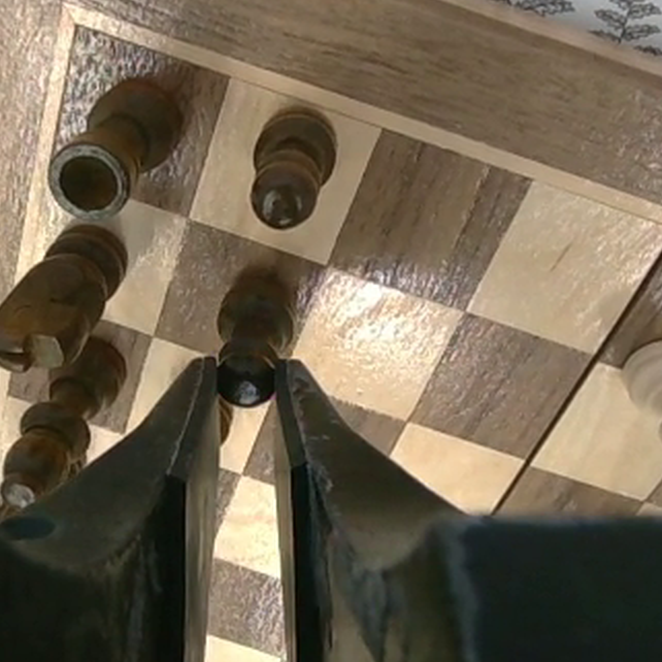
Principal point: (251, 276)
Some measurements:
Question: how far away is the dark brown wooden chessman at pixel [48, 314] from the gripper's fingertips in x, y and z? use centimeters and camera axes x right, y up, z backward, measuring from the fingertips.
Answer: (-3.4, 1.3, 0.7)

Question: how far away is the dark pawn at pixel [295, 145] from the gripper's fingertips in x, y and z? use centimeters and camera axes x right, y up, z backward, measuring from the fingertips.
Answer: (0.9, 4.2, 0.9)

